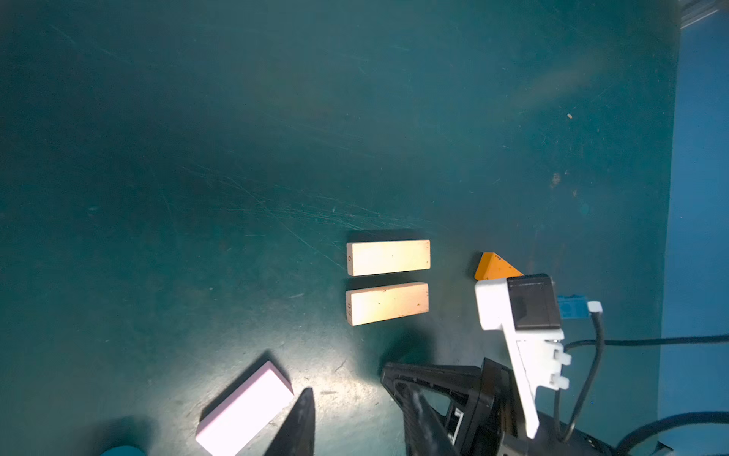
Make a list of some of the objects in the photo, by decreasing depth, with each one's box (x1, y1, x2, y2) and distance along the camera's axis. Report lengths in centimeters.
orange block: [475, 252, 523, 280], 25.7 cm
wooden rectangular block: [346, 282, 429, 326], 20.9 cm
wooden rectangular block: [347, 240, 430, 276], 20.8 cm
pink rectangular block: [196, 361, 293, 456], 17.5 cm

